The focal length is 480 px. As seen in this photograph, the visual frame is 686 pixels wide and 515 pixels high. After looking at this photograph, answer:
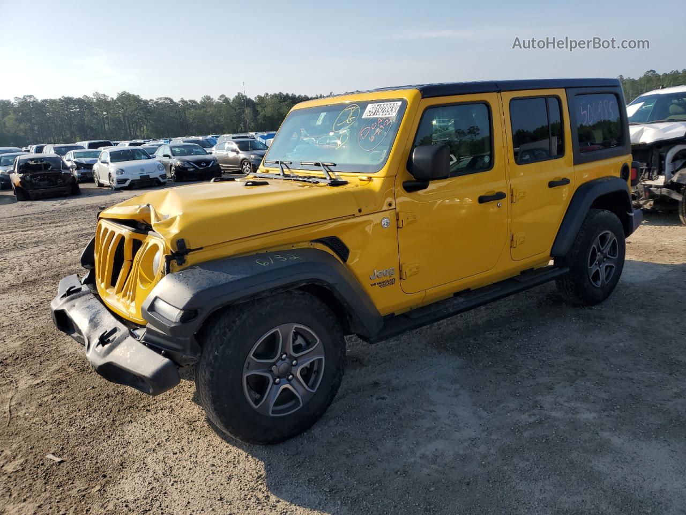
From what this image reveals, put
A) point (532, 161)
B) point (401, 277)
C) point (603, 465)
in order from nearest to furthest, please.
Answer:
point (603, 465) < point (401, 277) < point (532, 161)

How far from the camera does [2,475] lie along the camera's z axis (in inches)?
111

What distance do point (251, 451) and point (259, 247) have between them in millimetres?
1252

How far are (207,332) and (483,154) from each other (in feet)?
7.91

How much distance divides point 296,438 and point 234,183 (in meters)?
1.97

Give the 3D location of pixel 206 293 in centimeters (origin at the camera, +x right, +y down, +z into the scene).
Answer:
(-69, 18, 244)

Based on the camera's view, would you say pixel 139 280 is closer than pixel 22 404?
Yes

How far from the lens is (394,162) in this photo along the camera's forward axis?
10.5 ft

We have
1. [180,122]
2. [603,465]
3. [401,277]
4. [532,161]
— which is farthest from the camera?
[180,122]

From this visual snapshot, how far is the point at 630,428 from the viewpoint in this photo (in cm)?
296

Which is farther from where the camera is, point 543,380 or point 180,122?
point 180,122

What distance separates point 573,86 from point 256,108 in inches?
2476

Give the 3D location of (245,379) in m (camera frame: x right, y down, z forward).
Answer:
(-0.55, 0.68, 2.72)

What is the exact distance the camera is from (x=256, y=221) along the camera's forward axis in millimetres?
2781

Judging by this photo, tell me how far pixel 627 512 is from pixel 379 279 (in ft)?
5.88

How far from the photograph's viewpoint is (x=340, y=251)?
306 centimetres

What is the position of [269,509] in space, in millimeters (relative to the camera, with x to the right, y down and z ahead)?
(-377, 1300, 2494)

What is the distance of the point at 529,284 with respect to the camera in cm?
411

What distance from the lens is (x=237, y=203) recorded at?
2902 millimetres

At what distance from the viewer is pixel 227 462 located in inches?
113

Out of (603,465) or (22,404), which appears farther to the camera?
(22,404)

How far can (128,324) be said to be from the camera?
3092 mm

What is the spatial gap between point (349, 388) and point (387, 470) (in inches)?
35.6
